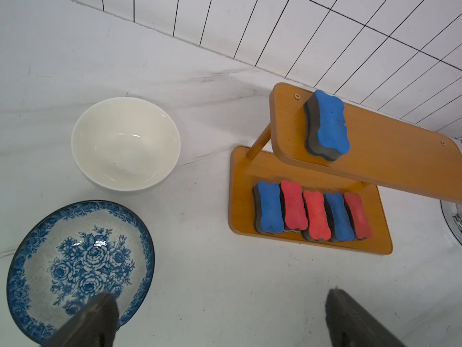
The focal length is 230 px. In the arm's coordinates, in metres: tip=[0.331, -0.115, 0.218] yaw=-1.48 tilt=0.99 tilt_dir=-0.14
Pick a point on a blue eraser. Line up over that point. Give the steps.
Blue eraser: at (335, 202)
Going straight down, the gripper lands at: (155, 299)
Error right in the image ~ 0.255 m
Error up in the image ~ 0.125 m
Image right, in the arm's axes = (cos(yaw), sin(yaw)) = (cos(-1.48), sin(-1.48)) = (0.091, -0.996)
Image up, in the arm's axes = (-sin(yaw), cos(yaw)) = (0.996, 0.091)
Move = error right * image right + error up * image up = 0.255 * (0.091, -0.996) + 0.125 * (0.996, 0.091) = (0.148, -0.243) m
New position = tip + move = (0.331, -0.115) + (0.148, -0.243) = (0.479, -0.358) m
Length of the move = sqrt(0.148**2 + (-0.243)**2) = 0.285 m
Lined up before the move (within 0.02 m)? 0.285 >= 0.02, so no
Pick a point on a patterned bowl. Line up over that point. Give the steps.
Patterned bowl: at (87, 252)
Going straight down, the gripper lands at: (155, 299)
Error right in the image ~ -0.080 m
Error up in the image ~ 0.042 m
Image right, in the arm's axes = (cos(yaw), sin(yaw)) = (cos(-1.48), sin(-1.48)) = (0.091, -0.996)
Image up, in the arm's axes = (-sin(yaw), cos(yaw)) = (0.996, 0.091)
Move = error right * image right + error up * image up = -0.080 * (0.091, -0.996) + 0.042 * (0.996, 0.091) = (0.035, 0.084) m
New position = tip + move = (0.331, -0.115) + (0.035, 0.084) = (0.366, -0.031) m
Length of the move = sqrt(0.035**2 + 0.084**2) = 0.091 m
Lined up before the move (within 0.02 m)? 0.091 >= 0.02, so no
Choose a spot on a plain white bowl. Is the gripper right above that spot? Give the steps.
Plain white bowl: at (126, 136)
Going straight down, the gripper lands at: (155, 299)
Error right in the image ~ -0.063 m
Error up in the image ~ 0.188 m
Image right, in the arm's axes = (cos(yaw), sin(yaw)) = (cos(-1.48), sin(-1.48)) = (0.091, -0.996)
Image up, in the arm's axes = (-sin(yaw), cos(yaw)) = (0.996, 0.091)
Move = error right * image right + error up * image up = -0.063 * (0.091, -0.996) + 0.188 * (0.996, 0.091) = (0.182, 0.080) m
New position = tip + move = (0.331, -0.115) + (0.182, 0.080) = (0.513, -0.035) m
Length of the move = sqrt(0.182**2 + 0.080**2) = 0.199 m
Lined up (within 0.02 m)? 0.199 >= 0.02, so no
